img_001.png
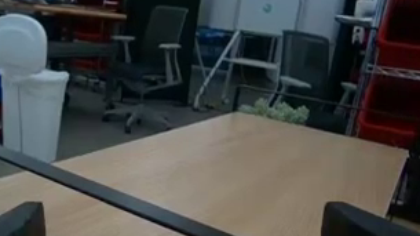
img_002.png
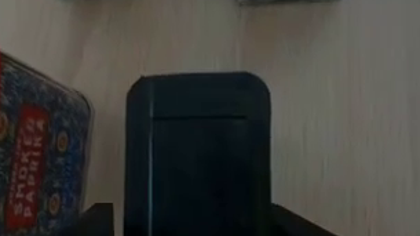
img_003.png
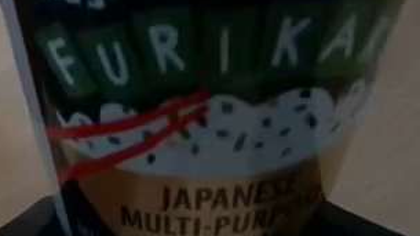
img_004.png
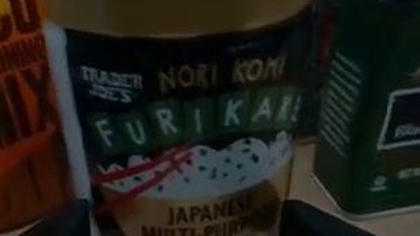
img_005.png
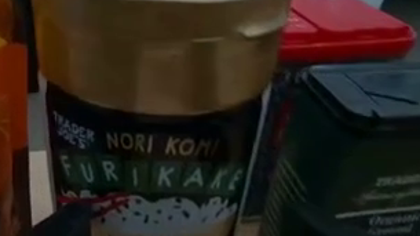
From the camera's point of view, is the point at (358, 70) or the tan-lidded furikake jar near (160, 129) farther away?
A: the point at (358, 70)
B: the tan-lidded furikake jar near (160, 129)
A
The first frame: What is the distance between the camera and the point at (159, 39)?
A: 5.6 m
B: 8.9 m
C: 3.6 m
C
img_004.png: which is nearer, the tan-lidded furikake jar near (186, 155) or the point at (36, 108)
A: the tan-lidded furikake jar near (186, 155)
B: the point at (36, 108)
A
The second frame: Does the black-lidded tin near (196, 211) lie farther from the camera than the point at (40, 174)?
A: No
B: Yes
A
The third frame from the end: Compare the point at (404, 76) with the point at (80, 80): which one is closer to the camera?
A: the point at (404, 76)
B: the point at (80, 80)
B
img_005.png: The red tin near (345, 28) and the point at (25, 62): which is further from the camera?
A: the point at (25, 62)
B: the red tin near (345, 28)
B
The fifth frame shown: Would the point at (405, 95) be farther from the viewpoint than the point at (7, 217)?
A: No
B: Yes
A
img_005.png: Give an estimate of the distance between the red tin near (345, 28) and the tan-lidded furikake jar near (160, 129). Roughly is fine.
0.1 m
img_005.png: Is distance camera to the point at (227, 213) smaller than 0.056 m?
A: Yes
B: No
B
